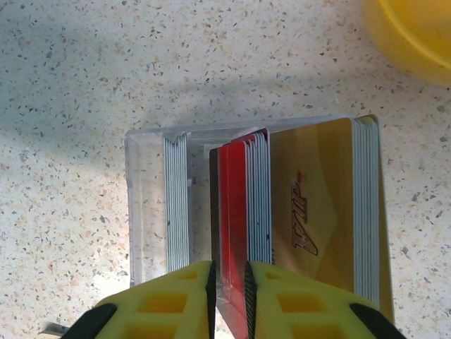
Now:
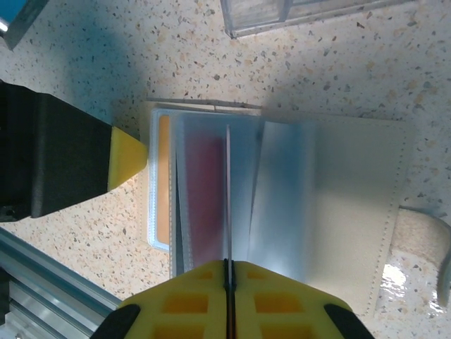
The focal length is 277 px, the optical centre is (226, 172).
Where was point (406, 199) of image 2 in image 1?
out of view
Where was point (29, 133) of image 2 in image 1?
out of view
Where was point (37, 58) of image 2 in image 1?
out of view
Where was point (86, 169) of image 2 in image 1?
moved
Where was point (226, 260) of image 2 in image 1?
on the gripper
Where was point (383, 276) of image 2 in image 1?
out of view
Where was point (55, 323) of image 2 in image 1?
out of view
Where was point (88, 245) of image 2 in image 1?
out of view
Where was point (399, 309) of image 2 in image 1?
out of view
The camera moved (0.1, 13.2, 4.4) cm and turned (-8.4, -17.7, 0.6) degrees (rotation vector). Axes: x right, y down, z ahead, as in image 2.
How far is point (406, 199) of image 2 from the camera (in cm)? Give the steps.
Match in image 1: out of view, so can't triangulate
Depth by eye ≈ 13.3 cm
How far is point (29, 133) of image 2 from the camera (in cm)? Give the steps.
Match in image 1: out of view, so can't triangulate
Depth by eye ≈ 12.9 cm
